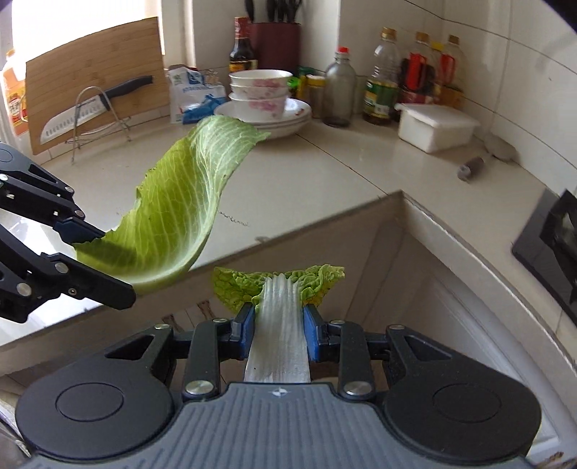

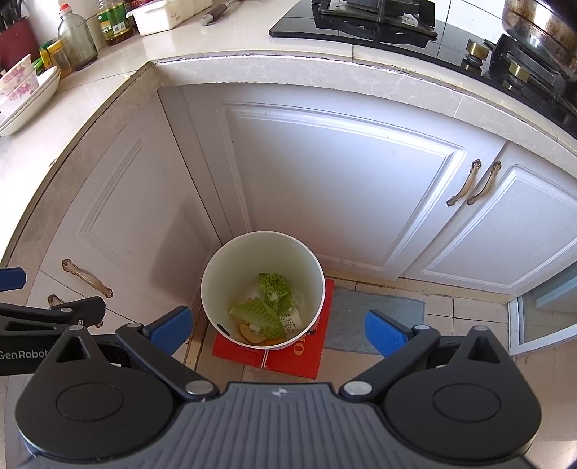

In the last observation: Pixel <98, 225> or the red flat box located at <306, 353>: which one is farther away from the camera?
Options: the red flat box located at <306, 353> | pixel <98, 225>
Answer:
the red flat box located at <306, 353>
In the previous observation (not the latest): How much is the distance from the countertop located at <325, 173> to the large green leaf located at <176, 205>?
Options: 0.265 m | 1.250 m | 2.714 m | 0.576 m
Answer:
0.265 m
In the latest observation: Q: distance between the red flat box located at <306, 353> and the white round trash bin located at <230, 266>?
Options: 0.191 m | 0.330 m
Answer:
0.330 m
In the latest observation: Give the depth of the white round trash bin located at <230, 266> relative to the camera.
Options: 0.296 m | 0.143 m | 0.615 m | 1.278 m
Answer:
0.615 m
